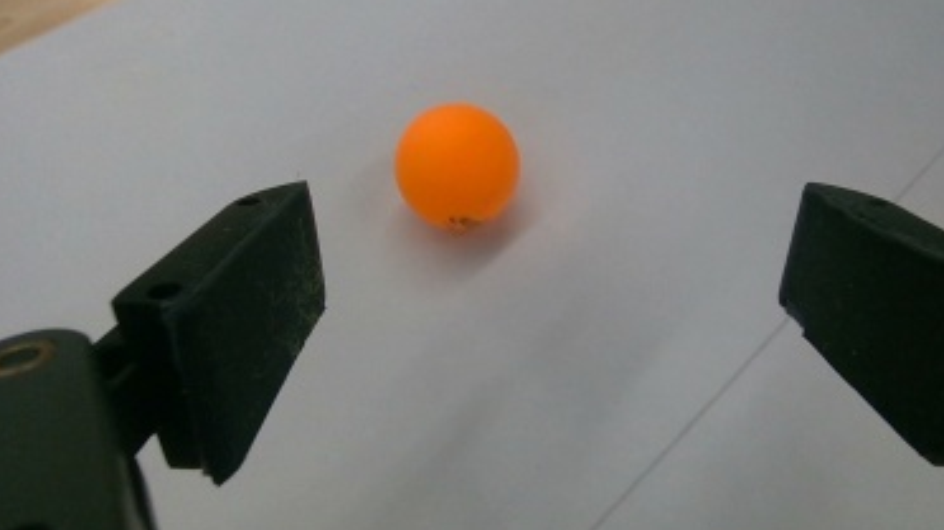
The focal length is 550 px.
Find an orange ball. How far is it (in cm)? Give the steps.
Location: (455, 158)
Opposite edges: (429, 110), (483, 219)
Size in pixels = √((483 − 429)² + (219 − 110)²) = 122 px
Real size ≈ 3.7 cm
Distance from the camera = focal length × real size / size in pixels = 550 × 3.7 / 122 = 16.7 cm
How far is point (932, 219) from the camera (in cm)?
19.0
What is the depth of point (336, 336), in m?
0.172
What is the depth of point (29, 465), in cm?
4.8
